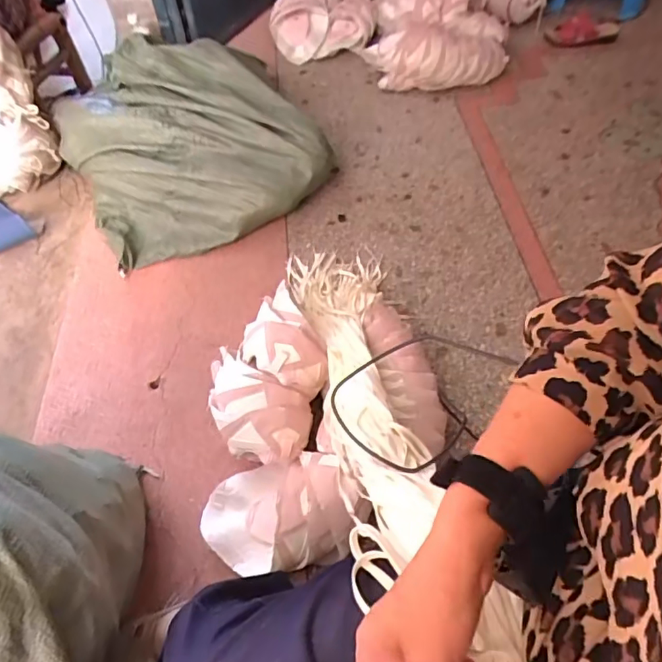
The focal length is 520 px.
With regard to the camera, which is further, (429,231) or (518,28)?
(518,28)

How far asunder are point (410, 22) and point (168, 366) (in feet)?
4.467

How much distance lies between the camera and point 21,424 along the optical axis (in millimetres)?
1026

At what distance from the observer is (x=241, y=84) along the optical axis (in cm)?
127.6

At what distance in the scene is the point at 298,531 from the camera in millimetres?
757

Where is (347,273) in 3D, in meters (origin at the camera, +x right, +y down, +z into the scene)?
(0.037, -0.131, 1.174)

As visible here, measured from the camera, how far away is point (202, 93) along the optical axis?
4.065 ft

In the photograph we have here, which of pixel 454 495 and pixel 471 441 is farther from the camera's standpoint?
pixel 471 441

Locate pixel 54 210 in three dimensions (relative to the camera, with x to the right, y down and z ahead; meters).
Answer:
(-0.746, -0.327, 1.396)

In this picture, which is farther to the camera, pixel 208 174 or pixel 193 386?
pixel 208 174

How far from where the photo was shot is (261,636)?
378 millimetres

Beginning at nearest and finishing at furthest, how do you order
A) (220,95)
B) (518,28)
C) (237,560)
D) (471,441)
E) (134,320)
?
(237,560) → (471,441) → (134,320) → (220,95) → (518,28)

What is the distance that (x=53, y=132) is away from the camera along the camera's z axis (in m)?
1.327

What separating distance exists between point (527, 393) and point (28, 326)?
3.859ft

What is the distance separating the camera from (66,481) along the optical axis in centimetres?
65.5

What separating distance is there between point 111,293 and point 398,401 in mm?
720

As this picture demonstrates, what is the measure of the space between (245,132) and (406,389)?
0.743 meters

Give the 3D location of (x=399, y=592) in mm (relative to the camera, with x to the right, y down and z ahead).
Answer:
(38, 147, 291)

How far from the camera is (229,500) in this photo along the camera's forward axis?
0.864 m

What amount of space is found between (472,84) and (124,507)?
60.30 inches

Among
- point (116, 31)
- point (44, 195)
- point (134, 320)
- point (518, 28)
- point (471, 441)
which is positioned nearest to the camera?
point (471, 441)

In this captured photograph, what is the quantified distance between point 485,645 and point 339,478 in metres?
0.428

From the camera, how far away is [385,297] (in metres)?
1.132
